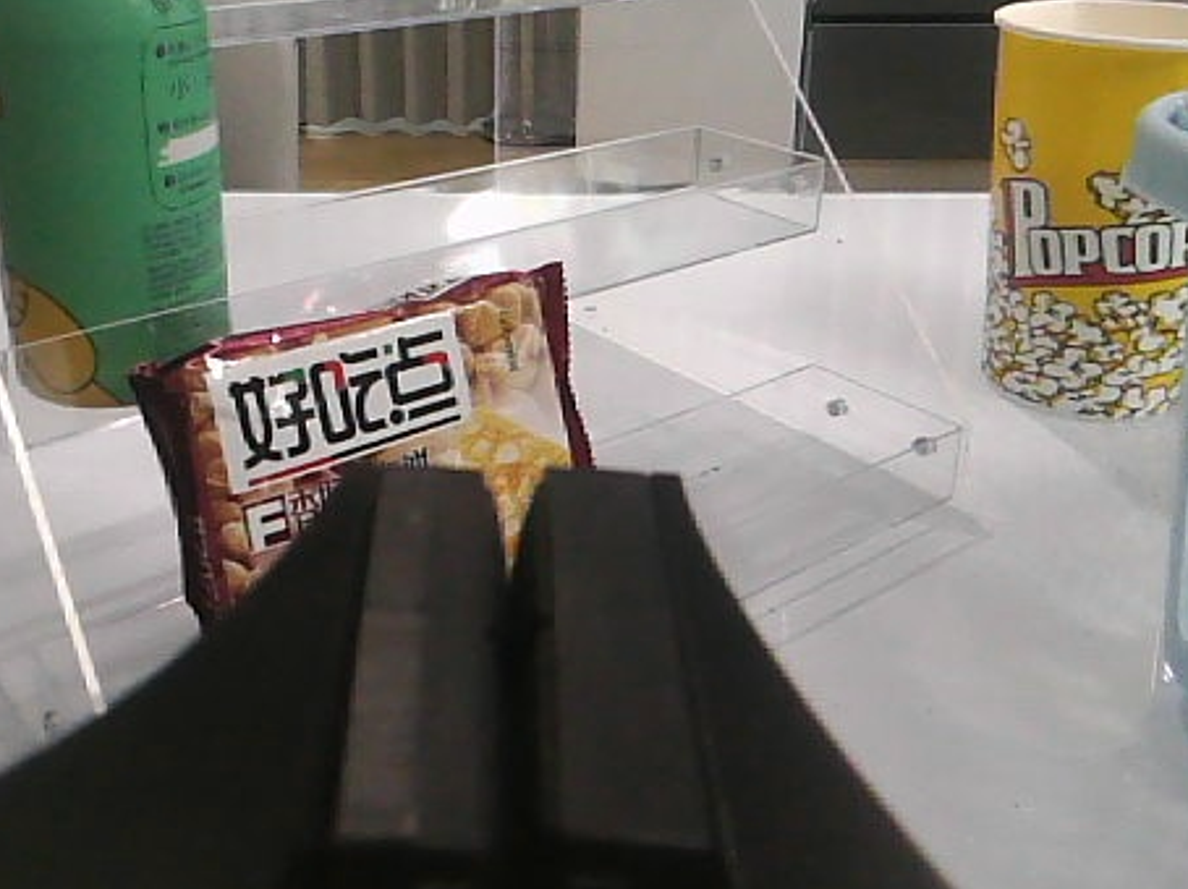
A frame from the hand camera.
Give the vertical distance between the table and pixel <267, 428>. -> Approx. 10.7 centimeters.
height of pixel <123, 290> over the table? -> Approx. 13.7 centimeters.
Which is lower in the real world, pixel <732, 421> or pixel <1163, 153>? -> Pixel <732, 421>.
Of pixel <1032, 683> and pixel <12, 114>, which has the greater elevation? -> Pixel <12, 114>.
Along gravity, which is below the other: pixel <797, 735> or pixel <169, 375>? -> Pixel <169, 375>.
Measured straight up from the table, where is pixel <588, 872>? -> Approx. 21.4 centimeters.
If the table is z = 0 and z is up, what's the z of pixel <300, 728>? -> Approx. 21.6 centimeters.
